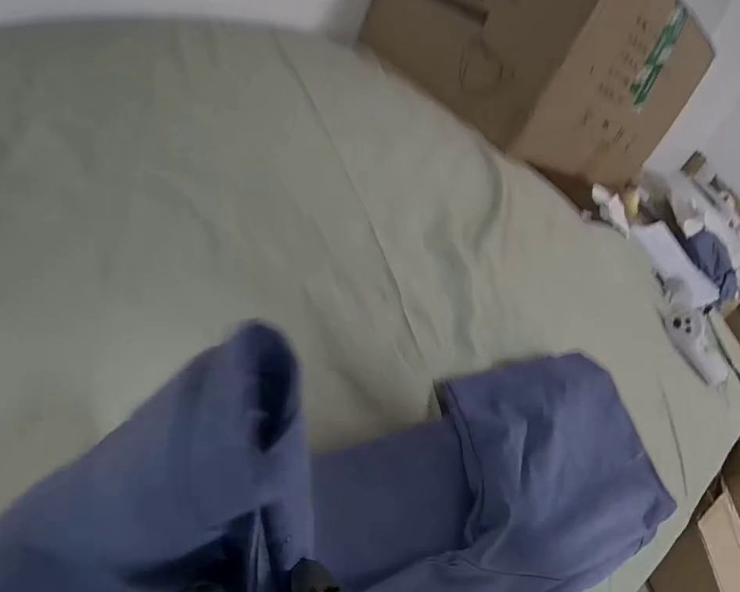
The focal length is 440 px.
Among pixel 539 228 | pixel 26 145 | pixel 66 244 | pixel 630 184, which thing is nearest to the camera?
pixel 66 244

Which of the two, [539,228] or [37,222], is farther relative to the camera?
[539,228]

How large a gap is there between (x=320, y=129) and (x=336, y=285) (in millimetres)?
287

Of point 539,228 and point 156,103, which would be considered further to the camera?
point 539,228

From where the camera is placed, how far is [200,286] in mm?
287

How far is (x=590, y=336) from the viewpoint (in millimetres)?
465

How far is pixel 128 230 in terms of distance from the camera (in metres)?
0.298

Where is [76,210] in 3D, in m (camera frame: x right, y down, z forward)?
(-0.222, -0.076, 0.292)

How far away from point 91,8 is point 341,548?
3.491 feet

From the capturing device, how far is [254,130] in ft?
1.573

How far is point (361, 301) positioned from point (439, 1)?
2.799 feet

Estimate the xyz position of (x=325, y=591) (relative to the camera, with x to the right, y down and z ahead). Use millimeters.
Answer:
(-7, 60, 78)

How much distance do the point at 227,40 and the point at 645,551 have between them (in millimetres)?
959

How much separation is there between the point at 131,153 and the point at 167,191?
75 millimetres

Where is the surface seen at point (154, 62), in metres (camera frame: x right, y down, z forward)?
(-0.294, -0.362, 0.558)

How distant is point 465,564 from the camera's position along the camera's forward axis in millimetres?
204

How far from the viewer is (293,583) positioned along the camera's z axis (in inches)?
3.20

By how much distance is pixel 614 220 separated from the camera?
0.820 metres

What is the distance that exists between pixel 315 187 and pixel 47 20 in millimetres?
765

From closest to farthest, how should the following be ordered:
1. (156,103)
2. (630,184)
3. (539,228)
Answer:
(156,103) < (539,228) < (630,184)

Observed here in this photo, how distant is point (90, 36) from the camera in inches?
23.52

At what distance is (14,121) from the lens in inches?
13.86
